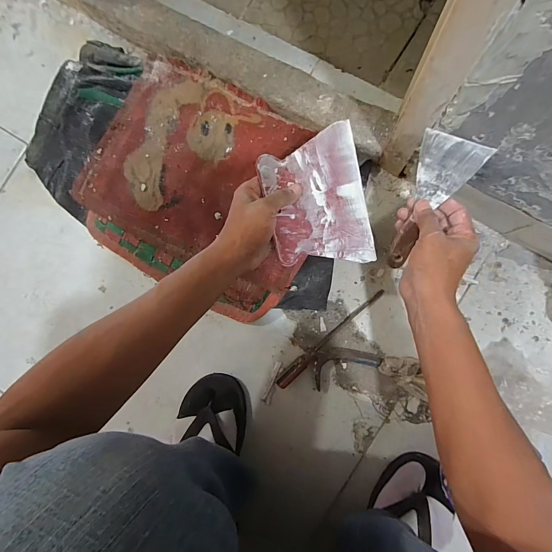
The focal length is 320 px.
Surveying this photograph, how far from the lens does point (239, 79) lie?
51.9cm

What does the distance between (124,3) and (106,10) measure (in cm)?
3.5

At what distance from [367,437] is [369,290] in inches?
9.02

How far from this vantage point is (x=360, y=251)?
40.4 cm

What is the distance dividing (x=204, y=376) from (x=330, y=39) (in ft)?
2.081

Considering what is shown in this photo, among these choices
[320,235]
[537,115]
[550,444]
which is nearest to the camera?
[537,115]

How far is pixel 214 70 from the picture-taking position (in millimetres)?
528

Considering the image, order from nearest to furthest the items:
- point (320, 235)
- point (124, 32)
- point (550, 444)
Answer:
1. point (320, 235)
2. point (550, 444)
3. point (124, 32)

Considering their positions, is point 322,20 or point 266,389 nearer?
point 266,389

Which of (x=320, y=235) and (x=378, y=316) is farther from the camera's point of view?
(x=378, y=316)

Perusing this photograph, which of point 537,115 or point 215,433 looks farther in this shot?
point 215,433

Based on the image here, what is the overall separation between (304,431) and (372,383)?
5.22 inches

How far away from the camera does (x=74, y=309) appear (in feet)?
1.869

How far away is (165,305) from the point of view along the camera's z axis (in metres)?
0.322

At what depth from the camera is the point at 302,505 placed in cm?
49.4

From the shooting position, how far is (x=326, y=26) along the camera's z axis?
0.577 meters

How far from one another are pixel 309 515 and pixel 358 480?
9.2cm

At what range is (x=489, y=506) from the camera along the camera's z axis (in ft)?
0.918

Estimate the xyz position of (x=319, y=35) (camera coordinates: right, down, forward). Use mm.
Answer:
(79, -437, 577)

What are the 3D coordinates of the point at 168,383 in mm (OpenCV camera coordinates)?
(-179, 180, 529)

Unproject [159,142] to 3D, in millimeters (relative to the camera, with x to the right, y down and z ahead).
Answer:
(-199, -229, 543)

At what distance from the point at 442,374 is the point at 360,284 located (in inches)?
8.24

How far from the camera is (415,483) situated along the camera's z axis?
452mm
